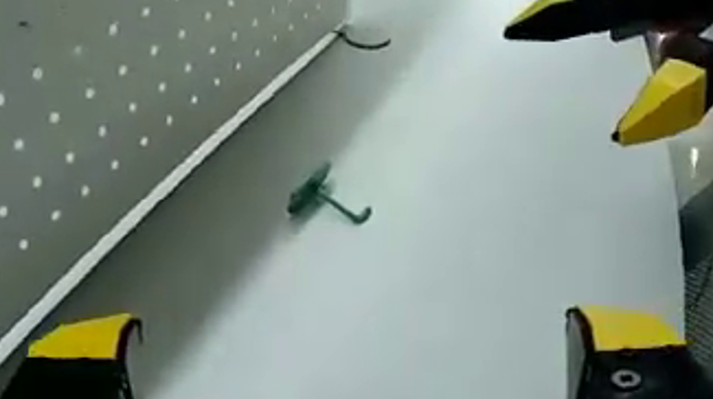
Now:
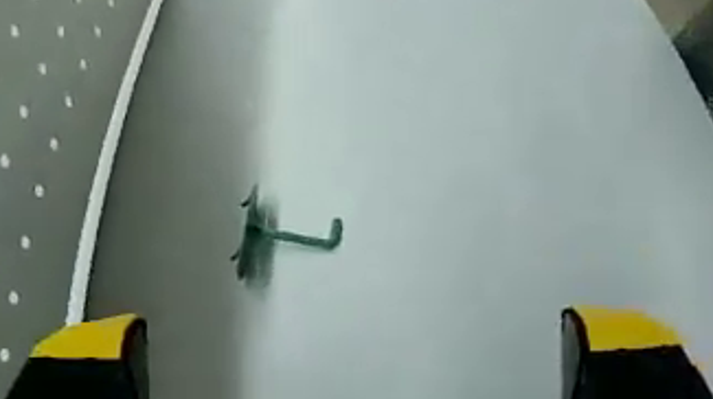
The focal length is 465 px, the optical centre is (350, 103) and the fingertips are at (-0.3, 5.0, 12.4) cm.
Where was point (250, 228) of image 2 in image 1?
[310, 187]
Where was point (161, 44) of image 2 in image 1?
[303, 78]
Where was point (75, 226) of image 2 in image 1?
[163, 171]
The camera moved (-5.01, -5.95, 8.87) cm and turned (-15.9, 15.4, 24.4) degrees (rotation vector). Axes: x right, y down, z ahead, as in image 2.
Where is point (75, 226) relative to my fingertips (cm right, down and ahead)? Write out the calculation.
Match in image 1: (163, 171)
Lens distortion: too large to triangulate
Estimated depth ≈ 20.0 cm
Right of the camera ≈ -13.9 cm
Down from the camera ≈ 6.3 cm
From the fingertips = (right, down, depth) − fingertips = (-13.9, 6.3, 20.0) − (-0.3, 5.0, 12.4) = (-13.6, 1.3, 7.6) cm
Between the fingers? no
